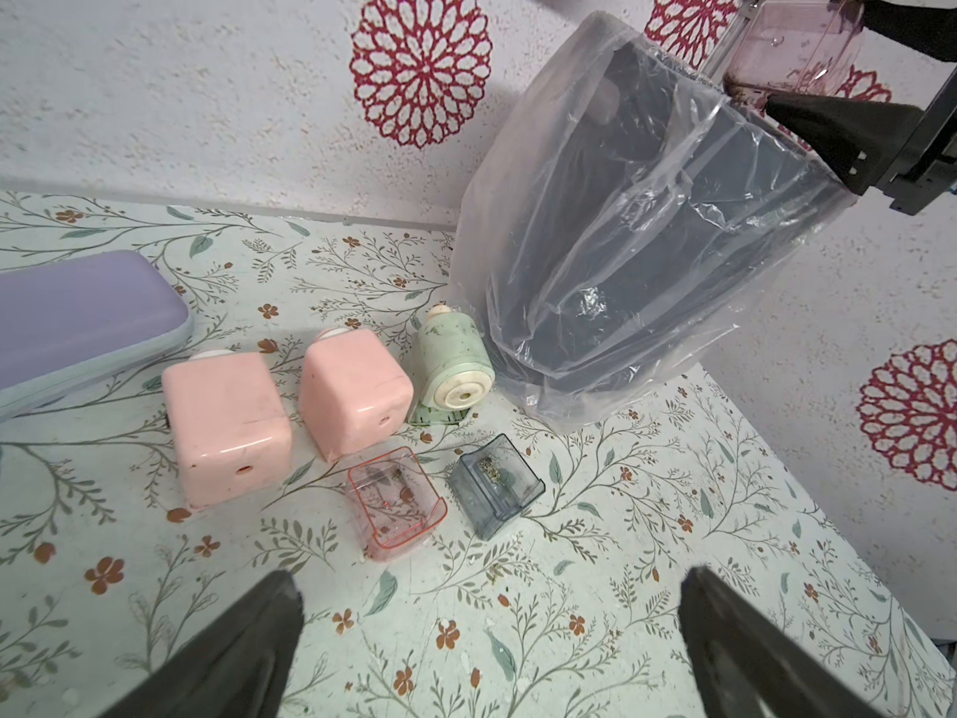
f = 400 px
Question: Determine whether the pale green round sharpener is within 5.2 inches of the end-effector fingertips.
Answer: No

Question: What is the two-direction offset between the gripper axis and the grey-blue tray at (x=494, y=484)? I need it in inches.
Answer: Left by 0.2 inches; down by 5.7 inches

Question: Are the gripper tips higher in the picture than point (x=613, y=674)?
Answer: Yes

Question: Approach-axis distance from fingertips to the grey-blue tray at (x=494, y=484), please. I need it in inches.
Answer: 7.4 inches

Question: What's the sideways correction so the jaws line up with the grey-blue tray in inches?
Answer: Left by 0.2 inches

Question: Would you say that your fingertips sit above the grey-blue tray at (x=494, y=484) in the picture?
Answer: No

